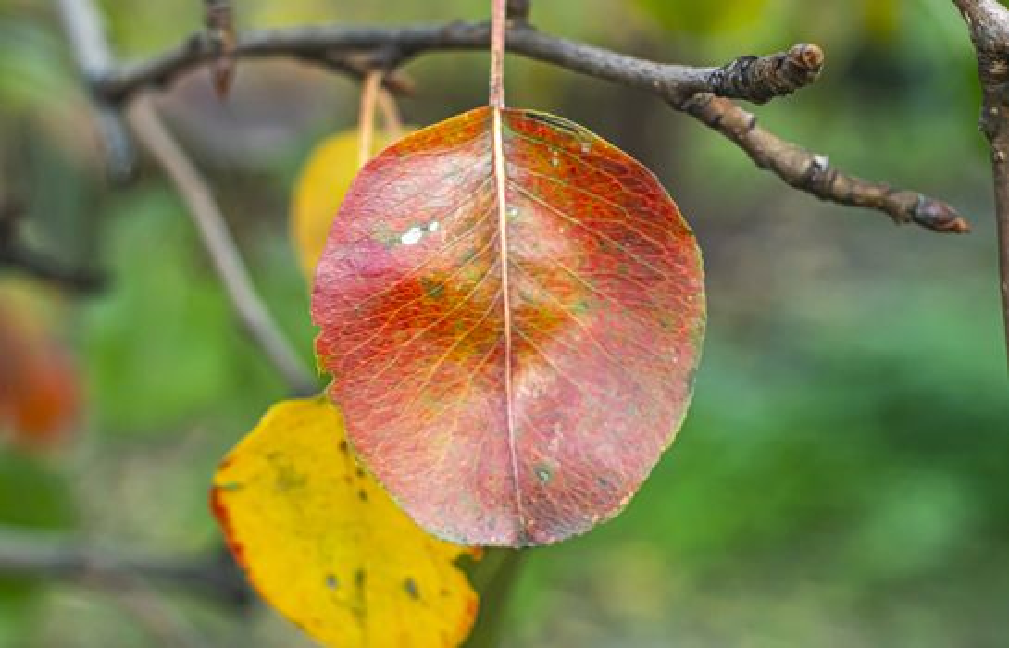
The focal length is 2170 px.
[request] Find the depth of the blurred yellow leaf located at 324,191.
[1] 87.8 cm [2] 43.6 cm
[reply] [2] 43.6 cm
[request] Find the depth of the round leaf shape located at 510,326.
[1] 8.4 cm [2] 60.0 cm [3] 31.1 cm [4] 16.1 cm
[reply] [3] 31.1 cm
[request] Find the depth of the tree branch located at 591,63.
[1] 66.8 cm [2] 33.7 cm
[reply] [2] 33.7 cm
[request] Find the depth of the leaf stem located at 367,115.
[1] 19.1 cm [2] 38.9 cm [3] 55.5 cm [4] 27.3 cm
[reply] [2] 38.9 cm
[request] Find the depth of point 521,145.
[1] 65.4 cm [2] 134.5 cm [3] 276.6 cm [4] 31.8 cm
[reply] [4] 31.8 cm
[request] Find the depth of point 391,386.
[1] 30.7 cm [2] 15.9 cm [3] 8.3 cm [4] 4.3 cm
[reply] [1] 30.7 cm
